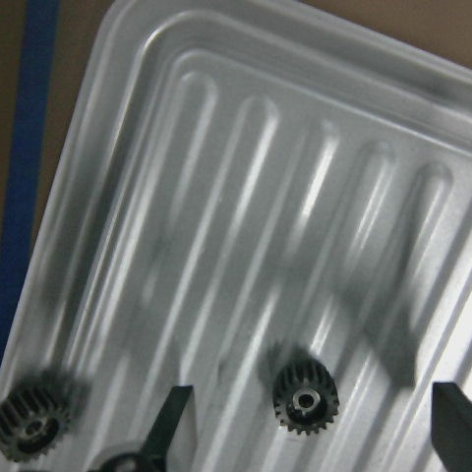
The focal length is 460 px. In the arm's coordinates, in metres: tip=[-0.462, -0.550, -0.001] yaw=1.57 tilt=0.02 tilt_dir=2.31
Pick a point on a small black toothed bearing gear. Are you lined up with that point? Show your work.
Small black toothed bearing gear: at (305, 388)
Spot straight below the gripper: (310, 400)
Offset right in the picture ≈ -0.002 m
Offset up in the picture ≈ 0.009 m
Picture right, in the arm's axes = (cos(yaw), sin(yaw)) = (cos(1.57), sin(1.57)) = (0.001, 1.000)
Picture up, in the arm's axes = (-sin(yaw), cos(yaw)) = (-1.000, 0.001)
Move = offset right × picture right + offset up × picture up = -0.002 × (0.001, 1.000) + 0.009 × (-1.000, 0.001) = (-0.009, -0.002) m
Goal = tip + move = (-0.462, -0.550) + (-0.009, -0.002) = (-0.471, -0.552) m
Distance to move = √((-0.009)² + (-0.002)²) = 0.009 m
Lined up (within 0.02 m)? 0.009 < 0.02, so yes
